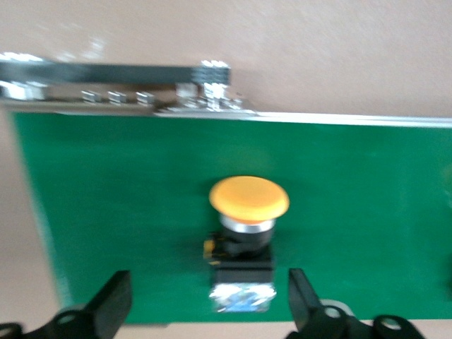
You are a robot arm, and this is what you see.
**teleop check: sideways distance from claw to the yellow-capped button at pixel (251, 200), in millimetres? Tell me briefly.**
From here, 23 mm right.

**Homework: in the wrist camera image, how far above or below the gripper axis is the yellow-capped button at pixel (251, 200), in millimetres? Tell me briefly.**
Roughly 48 mm up.

